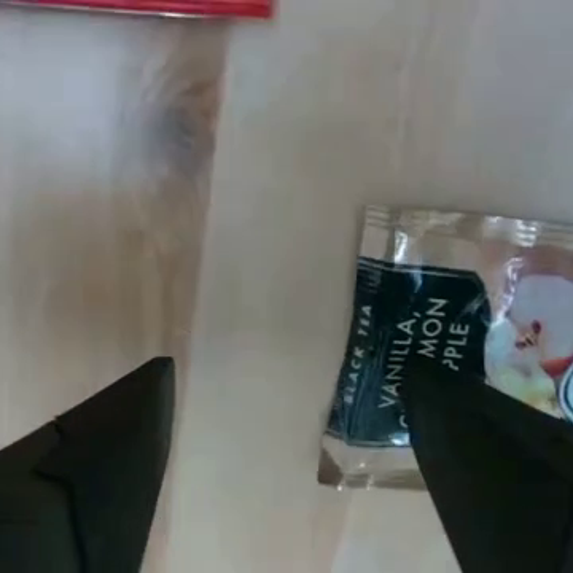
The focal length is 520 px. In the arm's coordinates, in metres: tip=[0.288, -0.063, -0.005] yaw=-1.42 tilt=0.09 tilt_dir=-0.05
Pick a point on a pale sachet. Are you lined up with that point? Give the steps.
Pale sachet: pixel (521, 358)
Spot straight below the gripper: (289, 367)
Error right in the image ≈ 0.053 m
Error up in the image ≈ 0.001 m
Image right, in the arm's axes = (cos(yaw), sin(yaw)) = (cos(-1.42), sin(-1.42)) = (0.150, -0.989)
Image up, in the arm's axes = (-sin(yaw), cos(yaw)) = (0.989, 0.150)
Move = error right · image right + error up · image up = 0.053 · (0.150, -0.989) + 0.001 · (0.989, 0.150) = (0.009, -0.052) m
Goal = tip + move = (0.288, -0.063) + (0.009, -0.052) = (0.297, -0.115) m
Length of the move = √(0.009² + (-0.052)²) = 0.053 m
Lined up (within 0.02 m)? 0.053 ≥ 0.02, so no
